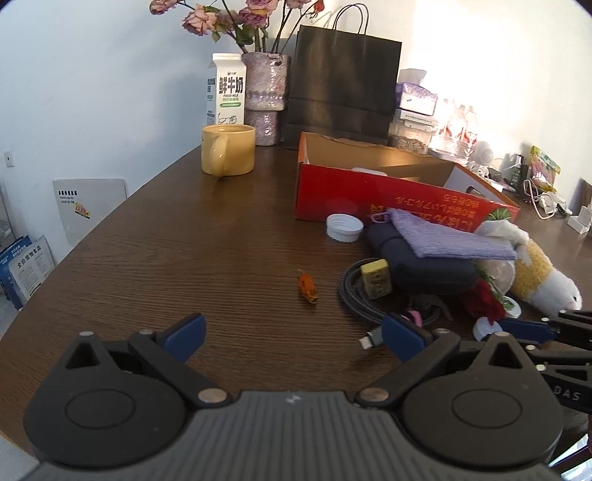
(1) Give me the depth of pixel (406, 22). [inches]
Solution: 21.2 inches
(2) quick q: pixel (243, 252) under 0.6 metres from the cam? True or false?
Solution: true
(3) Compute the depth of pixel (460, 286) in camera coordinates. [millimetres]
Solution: 179 millimetres
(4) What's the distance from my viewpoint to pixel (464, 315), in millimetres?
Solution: 215 millimetres
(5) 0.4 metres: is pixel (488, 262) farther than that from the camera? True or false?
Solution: false
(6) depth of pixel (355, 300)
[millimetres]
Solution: 207 millimetres
